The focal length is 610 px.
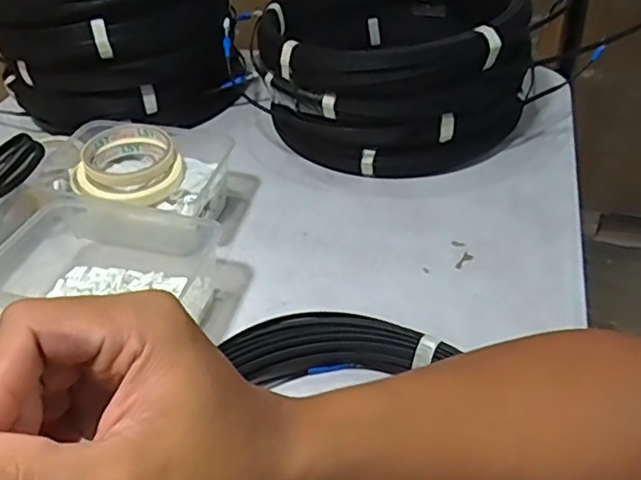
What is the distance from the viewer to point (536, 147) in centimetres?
66.7

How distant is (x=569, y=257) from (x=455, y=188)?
143mm

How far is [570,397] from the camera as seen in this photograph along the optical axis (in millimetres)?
280

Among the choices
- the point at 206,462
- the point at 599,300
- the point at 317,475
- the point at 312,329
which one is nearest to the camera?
the point at 206,462

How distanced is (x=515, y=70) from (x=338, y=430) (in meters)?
0.469

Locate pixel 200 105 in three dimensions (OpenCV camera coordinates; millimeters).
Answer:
(-141, -159, 719)

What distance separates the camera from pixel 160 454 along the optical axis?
0.635 feet

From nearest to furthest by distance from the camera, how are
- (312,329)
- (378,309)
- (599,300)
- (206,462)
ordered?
(206,462), (312,329), (378,309), (599,300)

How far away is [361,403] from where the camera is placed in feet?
0.860

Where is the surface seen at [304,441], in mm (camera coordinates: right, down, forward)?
(-6, 78, 236)

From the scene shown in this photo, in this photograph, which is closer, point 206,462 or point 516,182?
point 206,462

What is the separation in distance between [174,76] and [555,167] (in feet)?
1.386

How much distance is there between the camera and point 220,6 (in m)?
0.707

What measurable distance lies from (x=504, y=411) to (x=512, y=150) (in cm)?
44.4

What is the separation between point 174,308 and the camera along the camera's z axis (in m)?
0.220

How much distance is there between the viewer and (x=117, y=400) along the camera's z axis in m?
0.206

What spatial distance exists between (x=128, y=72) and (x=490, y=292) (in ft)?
1.435

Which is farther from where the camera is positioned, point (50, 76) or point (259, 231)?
point (50, 76)

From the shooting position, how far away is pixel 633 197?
4.915ft

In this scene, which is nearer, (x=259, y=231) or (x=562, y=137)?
(x=259, y=231)

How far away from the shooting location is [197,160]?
0.619 metres

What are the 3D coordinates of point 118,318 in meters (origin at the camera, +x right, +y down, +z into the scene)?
(-0.069, 0.027, 0.207)

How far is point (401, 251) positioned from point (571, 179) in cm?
19.1
